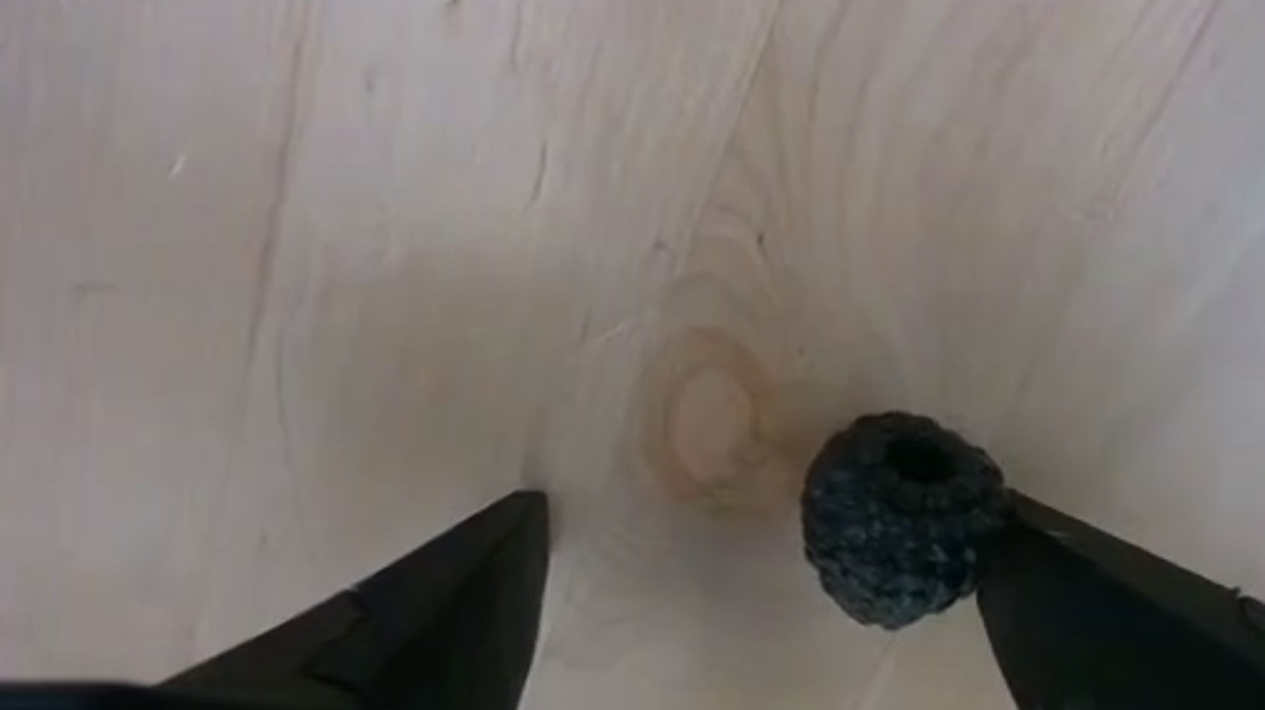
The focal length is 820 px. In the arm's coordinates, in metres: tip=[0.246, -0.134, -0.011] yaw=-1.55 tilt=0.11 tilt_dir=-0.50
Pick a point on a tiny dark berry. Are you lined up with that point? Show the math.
Tiny dark berry: pixel (907, 518)
Where the gripper would land: (737, 522)
Gap right in the picture: about 0.016 m
Gap up in the picture: about 0.009 m
Picture right, in the arm's axes = (cos(yaw), sin(yaw)) = (cos(-1.55), sin(-1.55)) = (0.021, -1.000)
Picture up, in the arm's axes = (-sin(yaw), cos(yaw)) = (1.000, 0.021)
Move = gap right * picture right + gap up * picture up = 0.016 * (0.021, -1.000) + 0.009 * (1.000, 0.021) = (0.009, -0.016) m
Target = tip + move = (0.246, -0.134) + (0.009, -0.016) = (0.255, -0.150) m
Length of the move = sqrt(0.009^2 + (-0.016)^2) = 0.018 m
Lined up (within 0.02 m)? 0.018 < 0.02, so yes
